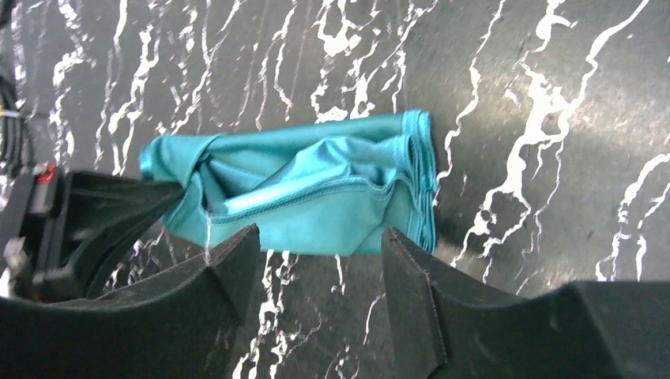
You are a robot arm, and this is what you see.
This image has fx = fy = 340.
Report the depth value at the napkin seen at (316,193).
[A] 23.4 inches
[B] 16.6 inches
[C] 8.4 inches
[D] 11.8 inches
[C] 8.4 inches
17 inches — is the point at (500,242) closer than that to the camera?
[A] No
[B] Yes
[B] Yes
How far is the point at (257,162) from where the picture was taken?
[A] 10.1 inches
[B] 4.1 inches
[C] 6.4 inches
[A] 10.1 inches
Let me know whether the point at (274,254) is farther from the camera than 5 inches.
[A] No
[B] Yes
[B] Yes
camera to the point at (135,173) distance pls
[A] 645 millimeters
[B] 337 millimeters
[B] 337 millimeters
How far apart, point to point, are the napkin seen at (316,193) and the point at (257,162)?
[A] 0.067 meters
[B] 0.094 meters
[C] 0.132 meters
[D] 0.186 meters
[A] 0.067 meters
